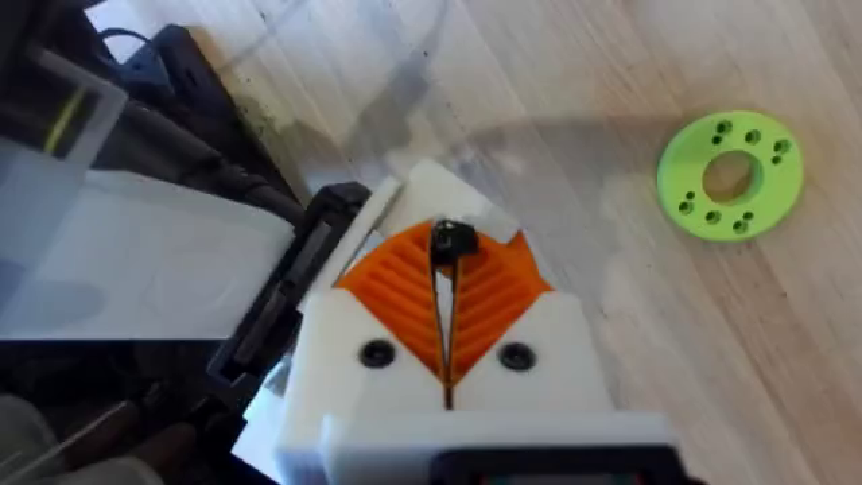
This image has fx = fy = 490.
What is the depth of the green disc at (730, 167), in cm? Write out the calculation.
True size ≈ 8.5 cm
Edge pixels: (730, 112), (730, 240)
Size in the image = 240 - 112 = 128 px
Depth = focal length · true size / size in the image = 490 · 8.5 / 128 = 32.5 cm
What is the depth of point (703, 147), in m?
0.328
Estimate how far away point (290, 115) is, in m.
0.397
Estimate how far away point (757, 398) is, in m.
0.366
